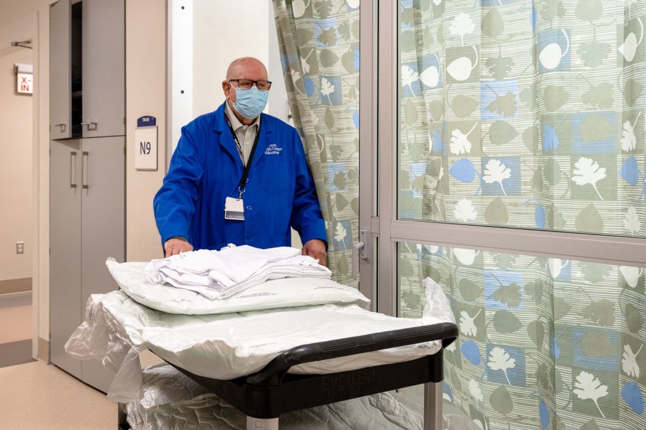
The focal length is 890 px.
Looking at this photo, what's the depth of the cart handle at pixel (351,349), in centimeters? ~205 centimeters
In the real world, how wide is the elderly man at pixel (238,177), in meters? ~0.52 meters
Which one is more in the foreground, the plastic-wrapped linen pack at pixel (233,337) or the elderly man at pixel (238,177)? The plastic-wrapped linen pack
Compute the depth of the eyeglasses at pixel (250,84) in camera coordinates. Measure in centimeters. ~324 centimeters
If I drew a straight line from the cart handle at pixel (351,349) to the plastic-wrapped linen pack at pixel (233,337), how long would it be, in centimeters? ~27 centimeters
